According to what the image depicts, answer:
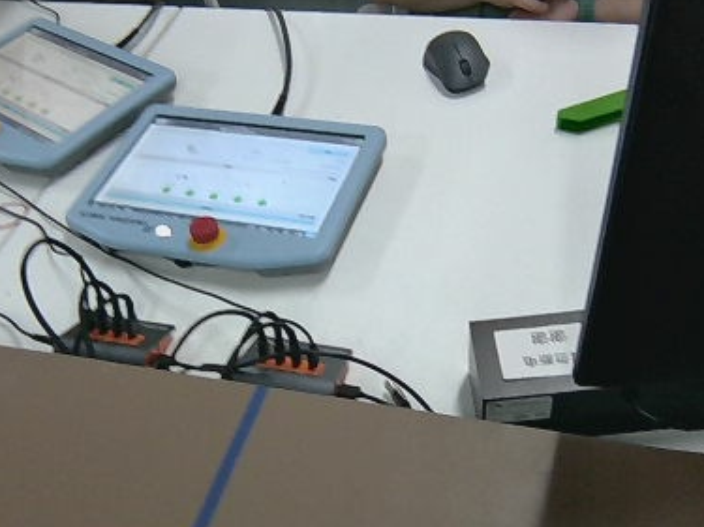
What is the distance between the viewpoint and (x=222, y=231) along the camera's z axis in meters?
0.813

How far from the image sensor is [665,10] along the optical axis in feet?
1.213

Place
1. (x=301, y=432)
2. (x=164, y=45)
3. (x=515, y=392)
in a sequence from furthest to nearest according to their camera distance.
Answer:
(x=164, y=45), (x=515, y=392), (x=301, y=432)

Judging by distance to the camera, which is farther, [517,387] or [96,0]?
[96,0]

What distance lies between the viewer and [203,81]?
3.347ft

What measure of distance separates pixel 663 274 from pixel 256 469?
279 millimetres

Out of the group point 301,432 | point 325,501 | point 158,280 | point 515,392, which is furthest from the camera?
point 158,280

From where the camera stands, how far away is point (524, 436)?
563 mm

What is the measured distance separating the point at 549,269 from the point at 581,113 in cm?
21.4

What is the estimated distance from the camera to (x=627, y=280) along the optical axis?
491 millimetres

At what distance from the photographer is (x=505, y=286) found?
769mm

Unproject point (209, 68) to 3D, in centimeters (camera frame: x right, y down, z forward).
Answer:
(-16.8, -23.0, 103.8)

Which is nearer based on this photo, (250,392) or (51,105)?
(250,392)

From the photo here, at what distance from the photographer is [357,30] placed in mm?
1066

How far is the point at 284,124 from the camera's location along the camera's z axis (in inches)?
36.12

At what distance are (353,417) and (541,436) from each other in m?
0.125

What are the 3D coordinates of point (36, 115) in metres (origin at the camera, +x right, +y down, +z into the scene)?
(-0.350, -0.164, 0.974)

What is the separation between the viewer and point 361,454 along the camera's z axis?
0.561 metres

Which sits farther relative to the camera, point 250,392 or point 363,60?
point 363,60

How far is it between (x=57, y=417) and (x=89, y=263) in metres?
0.256

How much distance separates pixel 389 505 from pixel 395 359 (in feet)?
0.645

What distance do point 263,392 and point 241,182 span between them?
31.0 centimetres

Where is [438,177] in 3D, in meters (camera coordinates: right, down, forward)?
(0.087, -0.086, 0.874)
